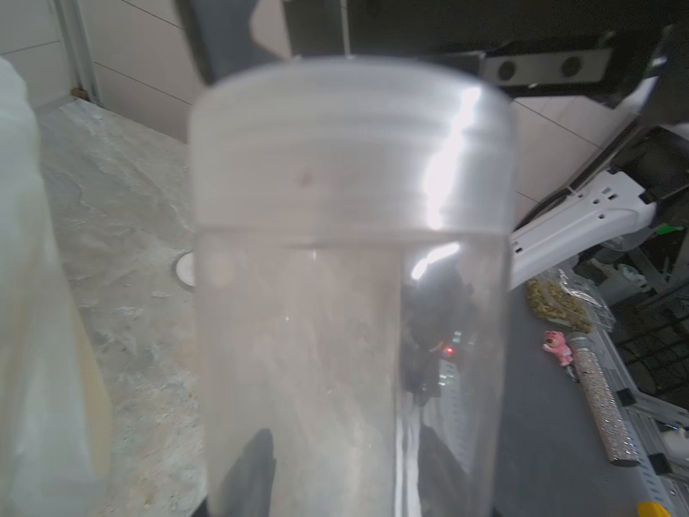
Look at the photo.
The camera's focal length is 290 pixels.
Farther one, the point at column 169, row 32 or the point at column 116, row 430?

The point at column 169, row 32.

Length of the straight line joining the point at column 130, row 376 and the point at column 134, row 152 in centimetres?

Roughly 40.2 cm.

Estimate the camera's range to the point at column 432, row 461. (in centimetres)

Roughly 7.4 cm.

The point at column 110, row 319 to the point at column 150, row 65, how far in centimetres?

Roughly 50.1 cm.

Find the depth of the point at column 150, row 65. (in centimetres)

Roughly 59.2 cm.

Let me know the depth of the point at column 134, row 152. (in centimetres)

Roughly 53.9 cm.

